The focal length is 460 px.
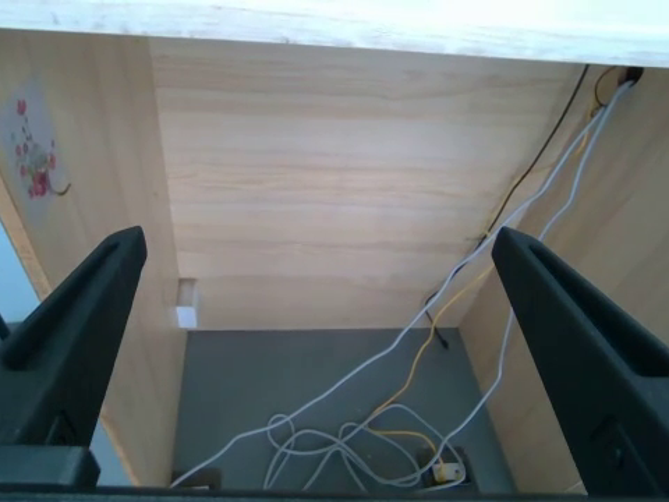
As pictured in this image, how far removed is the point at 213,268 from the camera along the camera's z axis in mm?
1003

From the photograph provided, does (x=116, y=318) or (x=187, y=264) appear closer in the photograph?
(x=116, y=318)

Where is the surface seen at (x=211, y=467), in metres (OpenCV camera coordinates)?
(-0.258, 0.454, 0.959)

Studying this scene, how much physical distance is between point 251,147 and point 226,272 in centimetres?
32.1

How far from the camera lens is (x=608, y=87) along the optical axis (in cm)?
81.3

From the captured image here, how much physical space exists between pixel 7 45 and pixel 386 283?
3.098ft

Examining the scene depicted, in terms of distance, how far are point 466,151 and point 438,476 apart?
2.239 feet

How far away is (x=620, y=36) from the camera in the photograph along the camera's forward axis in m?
0.23

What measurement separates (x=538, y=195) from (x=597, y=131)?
0.17 m

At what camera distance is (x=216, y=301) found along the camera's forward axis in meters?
1.08

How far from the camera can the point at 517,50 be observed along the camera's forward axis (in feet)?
0.76

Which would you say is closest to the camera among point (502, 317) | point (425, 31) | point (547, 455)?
point (425, 31)

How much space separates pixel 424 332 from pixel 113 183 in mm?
951

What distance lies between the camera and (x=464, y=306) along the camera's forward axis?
122.4 cm

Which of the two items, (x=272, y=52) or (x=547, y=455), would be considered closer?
(x=272, y=52)

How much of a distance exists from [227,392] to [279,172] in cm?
52.9

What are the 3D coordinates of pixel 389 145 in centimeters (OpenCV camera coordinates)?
(9.6, -18.5, 85.8)

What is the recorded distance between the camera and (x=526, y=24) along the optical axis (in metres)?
0.22

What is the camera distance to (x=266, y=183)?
0.87 metres

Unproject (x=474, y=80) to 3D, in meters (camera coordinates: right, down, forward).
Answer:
(0.225, -0.276, 0.798)

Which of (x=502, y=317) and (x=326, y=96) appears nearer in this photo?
(x=326, y=96)

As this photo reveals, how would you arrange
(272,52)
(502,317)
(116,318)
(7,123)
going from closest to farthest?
(116,318)
(7,123)
(272,52)
(502,317)

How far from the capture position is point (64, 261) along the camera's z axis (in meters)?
0.34
